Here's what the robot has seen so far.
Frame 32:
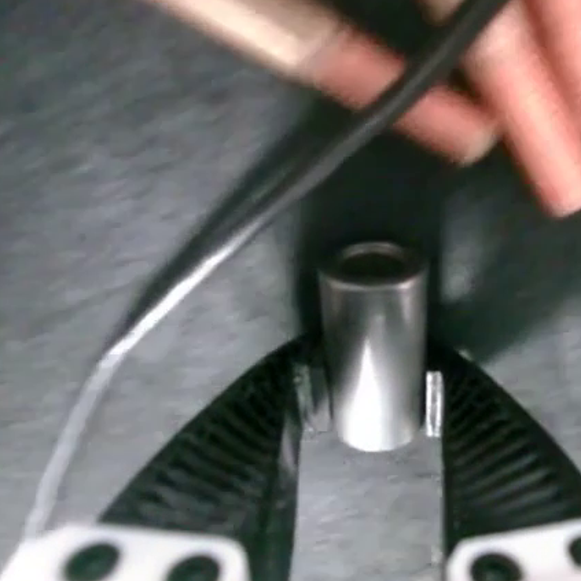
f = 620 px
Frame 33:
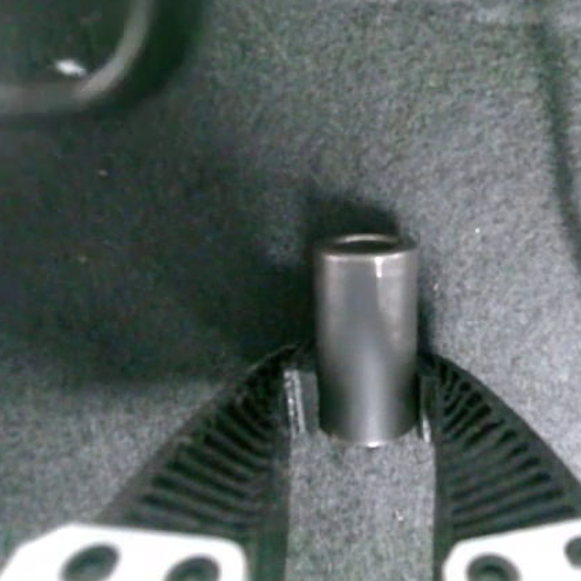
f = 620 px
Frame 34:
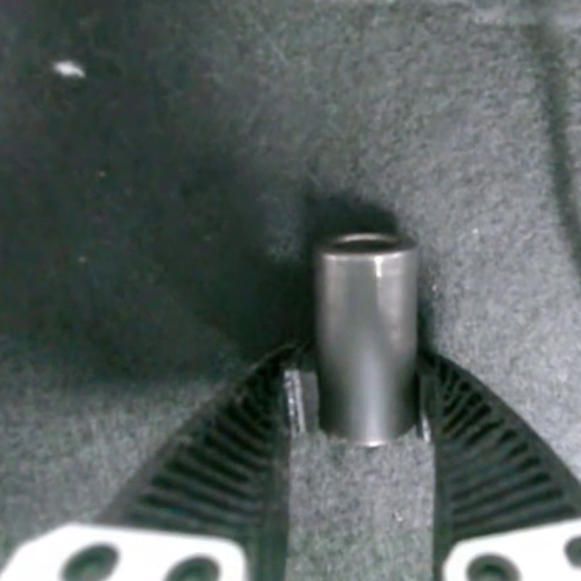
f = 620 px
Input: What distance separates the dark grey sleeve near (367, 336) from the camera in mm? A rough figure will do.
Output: About 108 millimetres
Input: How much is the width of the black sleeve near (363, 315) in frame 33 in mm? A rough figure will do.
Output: About 19 millimetres
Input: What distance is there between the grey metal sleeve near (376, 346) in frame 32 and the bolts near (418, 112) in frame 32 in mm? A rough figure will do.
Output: About 41 millimetres
